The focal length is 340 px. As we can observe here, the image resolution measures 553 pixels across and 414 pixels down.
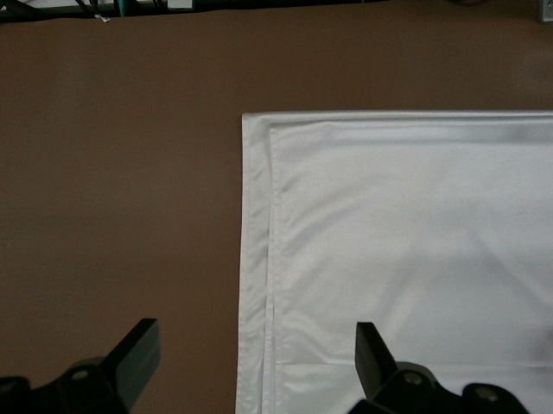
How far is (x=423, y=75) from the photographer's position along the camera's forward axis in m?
0.463

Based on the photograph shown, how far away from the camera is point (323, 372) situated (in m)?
0.490

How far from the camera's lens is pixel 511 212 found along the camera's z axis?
45.5cm

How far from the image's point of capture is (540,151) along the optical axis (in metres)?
0.448

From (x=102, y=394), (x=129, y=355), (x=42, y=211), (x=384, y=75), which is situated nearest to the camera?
(x=102, y=394)

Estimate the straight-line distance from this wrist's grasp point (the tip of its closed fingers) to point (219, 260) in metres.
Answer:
0.350

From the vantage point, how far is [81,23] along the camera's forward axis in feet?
1.701

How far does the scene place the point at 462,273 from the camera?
465mm

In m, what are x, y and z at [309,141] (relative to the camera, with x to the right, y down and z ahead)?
(0.044, -0.100, 0.478)

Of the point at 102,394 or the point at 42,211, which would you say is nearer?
the point at 102,394

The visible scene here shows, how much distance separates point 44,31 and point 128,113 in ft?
0.630

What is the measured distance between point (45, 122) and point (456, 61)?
2.053 ft

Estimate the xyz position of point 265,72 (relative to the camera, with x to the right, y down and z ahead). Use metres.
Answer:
(-0.020, -0.202, 0.489)

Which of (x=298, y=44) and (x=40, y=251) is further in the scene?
(x=40, y=251)

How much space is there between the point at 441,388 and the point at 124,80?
0.562m

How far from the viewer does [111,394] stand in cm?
9.0

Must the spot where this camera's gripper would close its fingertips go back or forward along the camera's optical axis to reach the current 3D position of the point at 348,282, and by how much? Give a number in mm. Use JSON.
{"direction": "forward", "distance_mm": 318}

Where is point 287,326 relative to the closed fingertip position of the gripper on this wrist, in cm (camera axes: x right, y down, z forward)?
(2.2, 10.9, 32.9)

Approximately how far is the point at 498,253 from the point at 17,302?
743mm

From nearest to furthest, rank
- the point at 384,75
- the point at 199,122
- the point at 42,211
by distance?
1. the point at 384,75
2. the point at 199,122
3. the point at 42,211

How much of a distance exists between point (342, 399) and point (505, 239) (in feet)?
1.065

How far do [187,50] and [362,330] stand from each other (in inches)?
19.53

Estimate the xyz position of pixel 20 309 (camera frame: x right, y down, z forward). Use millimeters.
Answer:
(-424, 162, 544)

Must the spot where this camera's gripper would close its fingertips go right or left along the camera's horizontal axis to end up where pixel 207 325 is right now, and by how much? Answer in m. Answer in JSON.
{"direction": "left", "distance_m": 0.099}

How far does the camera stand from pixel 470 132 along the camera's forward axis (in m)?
0.457

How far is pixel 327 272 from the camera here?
19.11 inches

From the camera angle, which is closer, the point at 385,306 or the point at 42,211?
the point at 385,306
